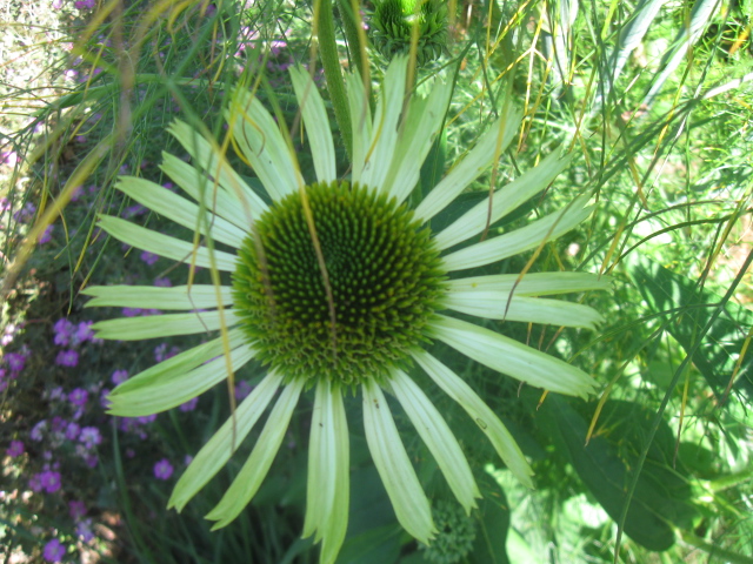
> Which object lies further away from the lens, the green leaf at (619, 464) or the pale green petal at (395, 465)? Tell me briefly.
Farther: the green leaf
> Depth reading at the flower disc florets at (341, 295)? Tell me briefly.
About 12.4 cm.
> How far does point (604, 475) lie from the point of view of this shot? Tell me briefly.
Roughly 14.9 cm.
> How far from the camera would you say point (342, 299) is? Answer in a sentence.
I'd say 12.3 cm.
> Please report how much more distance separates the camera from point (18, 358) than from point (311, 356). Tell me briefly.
7.5 cm more distance.
